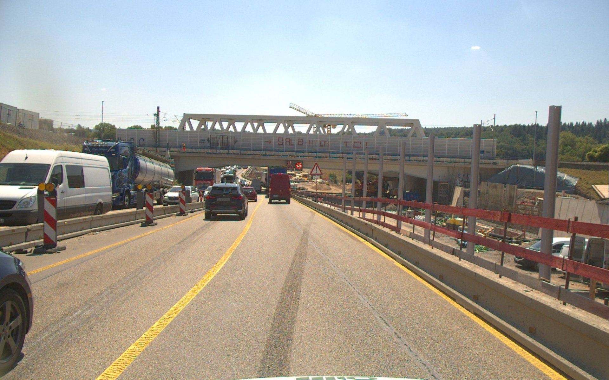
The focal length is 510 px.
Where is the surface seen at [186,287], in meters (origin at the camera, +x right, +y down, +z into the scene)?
(-1.86, 1.44, 7.71)

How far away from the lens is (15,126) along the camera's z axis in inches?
2655

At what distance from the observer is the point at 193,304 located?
6565mm

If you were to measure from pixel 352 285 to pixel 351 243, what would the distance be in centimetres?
622

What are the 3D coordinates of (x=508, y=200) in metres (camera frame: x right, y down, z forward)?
(24.94, 1.66, 64.12)

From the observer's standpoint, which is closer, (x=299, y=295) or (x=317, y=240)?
(x=299, y=295)

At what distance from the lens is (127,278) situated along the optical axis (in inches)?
331

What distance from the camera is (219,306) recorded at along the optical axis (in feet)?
21.2

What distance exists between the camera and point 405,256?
10590mm

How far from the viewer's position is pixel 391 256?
37.9 feet

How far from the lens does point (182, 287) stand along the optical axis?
7674 millimetres

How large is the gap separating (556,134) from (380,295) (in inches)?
353

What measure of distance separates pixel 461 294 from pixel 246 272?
387 cm

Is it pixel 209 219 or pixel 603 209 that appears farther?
pixel 603 209

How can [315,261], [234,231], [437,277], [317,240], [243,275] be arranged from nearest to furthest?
[437,277] → [243,275] → [315,261] → [317,240] → [234,231]

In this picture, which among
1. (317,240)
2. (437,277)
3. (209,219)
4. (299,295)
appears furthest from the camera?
(209,219)

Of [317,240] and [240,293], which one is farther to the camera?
[317,240]

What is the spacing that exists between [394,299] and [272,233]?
398 inches

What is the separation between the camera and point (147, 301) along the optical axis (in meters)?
6.77

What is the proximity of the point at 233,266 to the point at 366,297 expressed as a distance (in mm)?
3506

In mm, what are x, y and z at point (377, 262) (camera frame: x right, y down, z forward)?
(1423, 1489, 10633)

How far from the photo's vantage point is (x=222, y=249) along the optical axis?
41.0 ft

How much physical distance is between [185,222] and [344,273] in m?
13.6
